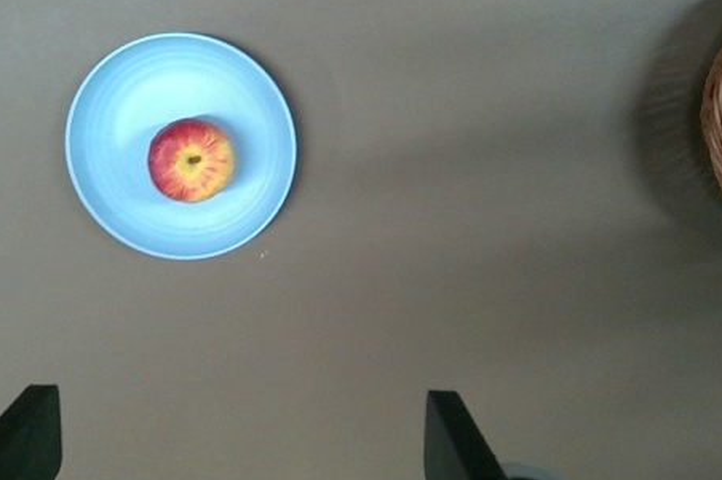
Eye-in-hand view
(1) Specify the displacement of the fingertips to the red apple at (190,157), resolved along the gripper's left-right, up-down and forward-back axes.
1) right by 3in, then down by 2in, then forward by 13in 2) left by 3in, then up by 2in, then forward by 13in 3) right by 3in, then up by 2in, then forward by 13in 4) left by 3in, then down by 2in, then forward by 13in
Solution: 2
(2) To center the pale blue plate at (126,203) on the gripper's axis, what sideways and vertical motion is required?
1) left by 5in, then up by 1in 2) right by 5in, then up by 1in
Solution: 1
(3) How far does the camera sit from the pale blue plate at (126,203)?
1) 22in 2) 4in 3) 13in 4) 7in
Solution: 1
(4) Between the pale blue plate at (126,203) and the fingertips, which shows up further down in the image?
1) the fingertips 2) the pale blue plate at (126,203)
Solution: 1
